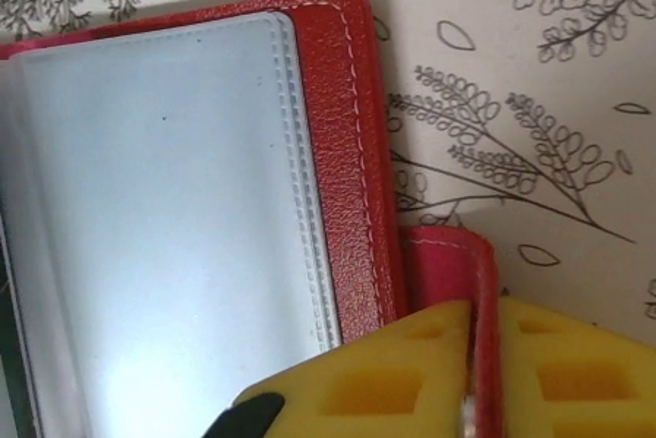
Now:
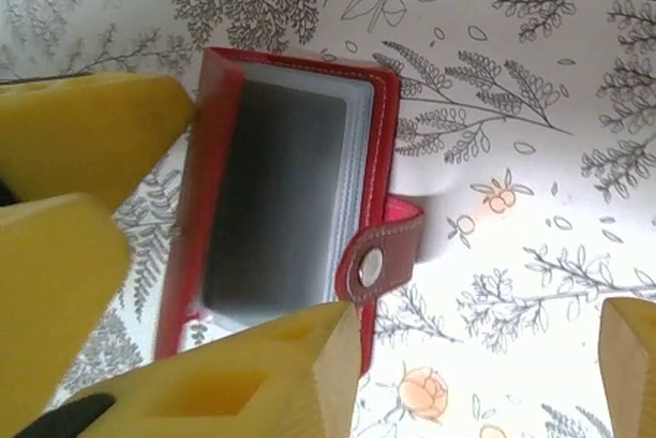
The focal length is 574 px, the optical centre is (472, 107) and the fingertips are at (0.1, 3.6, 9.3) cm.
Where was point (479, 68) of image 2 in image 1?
[457, 101]
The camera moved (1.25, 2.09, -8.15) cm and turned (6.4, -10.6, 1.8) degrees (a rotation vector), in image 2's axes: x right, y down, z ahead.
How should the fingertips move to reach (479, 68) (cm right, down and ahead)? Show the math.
Same point in image 1: (457, 101)
Lens distortion: small
Without the rotation = (457, 101) rotated by (-6.4, 10.6, -1.8) degrees = (565, 165)
Shift in y = 165 - 68 = 97 px
Pixels from centre = 165 - 107 = 58 px
Depth = (focal length * move down - pixels from centre * move ahead) / shift = (574 * 2.09 - 58 * (-8.15)) / 97 = (1199.66 - (-472.7)) / 97 = 1672.36 / 97 = 17.2 cm
Right of the camera = (x - centre x) * depth / focal length = (479 - 472) * 17.2 / 574 = 0.2 cm
Down from the camera = (y - centre y) * depth / focal length = (68 - 107) * 17.2 / 574 = -1.2 cm
Offset = (right, down, depth) - fingertips = (0.2, -1.2, 17.2) - (0.1, 3.6, 9.3) = (0.1, -4.8, 7.9) cm
Would closing now pinch that exact spot? no
